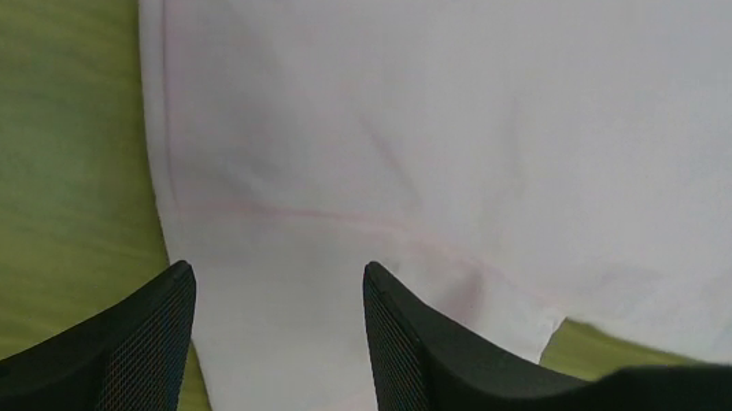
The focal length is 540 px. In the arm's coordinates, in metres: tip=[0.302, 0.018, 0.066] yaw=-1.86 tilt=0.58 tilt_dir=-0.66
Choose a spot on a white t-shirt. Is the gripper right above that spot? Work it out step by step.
White t-shirt: at (457, 77)
Spot straight below the gripper: (248, 210)
Error right in the image ≈ 0.079 m
Error up in the image ≈ 0.046 m
Image right, in the arm's axes = (cos(yaw), sin(yaw)) = (cos(-1.86), sin(-1.86)) = (-0.285, -0.958)
Image up, in the arm's axes = (-sin(yaw), cos(yaw)) = (0.958, -0.285)
Move = error right × image right + error up × image up = 0.079 × (-0.285, -0.958) + 0.046 × (0.958, -0.285) = (0.022, -0.089) m
Goal = tip + move = (0.302, 0.018) + (0.022, -0.089) = (0.324, -0.071) m
Length of the move = √(0.022² + (-0.089)²) = 0.092 m
Lined up (within 0.02 m)? 0.092 ≥ 0.02, so no
